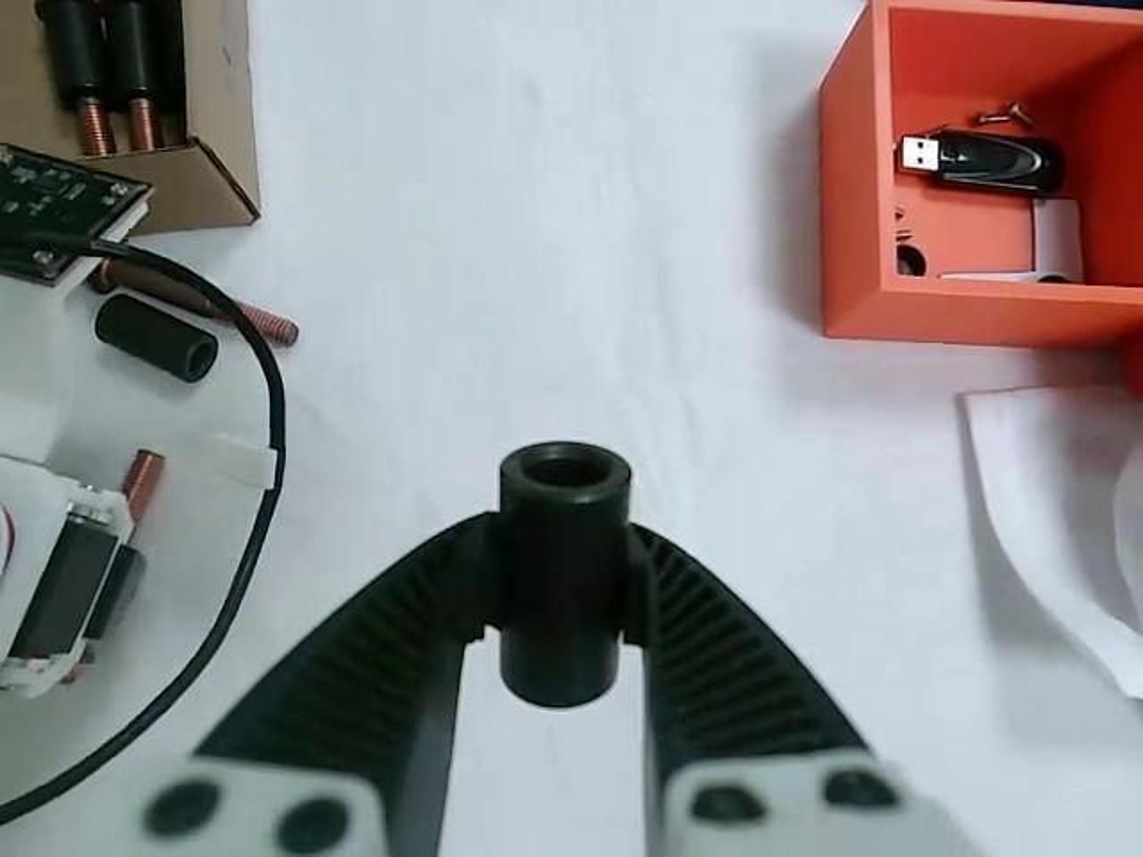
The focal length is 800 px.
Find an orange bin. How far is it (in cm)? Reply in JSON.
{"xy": [858, 213], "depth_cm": 26.5}
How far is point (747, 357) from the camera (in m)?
0.289
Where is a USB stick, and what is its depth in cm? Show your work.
Pixel: (983, 159)
Edges: (976, 187), (982, 135)
Span in pixels = √((982 − 976)² + (187 − 135)²) = 52 px
Actual span ≈ 1.9 cm
Depth = focal length × actual span ÷ span in pixels = 800 × 1.9 ÷ 52 = 29.2 cm
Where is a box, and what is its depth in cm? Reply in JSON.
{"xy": [197, 172], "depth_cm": 25.5}
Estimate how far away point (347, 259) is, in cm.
29.0
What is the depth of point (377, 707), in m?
0.092
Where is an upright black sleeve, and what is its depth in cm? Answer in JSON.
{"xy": [563, 511], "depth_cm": 12.4}
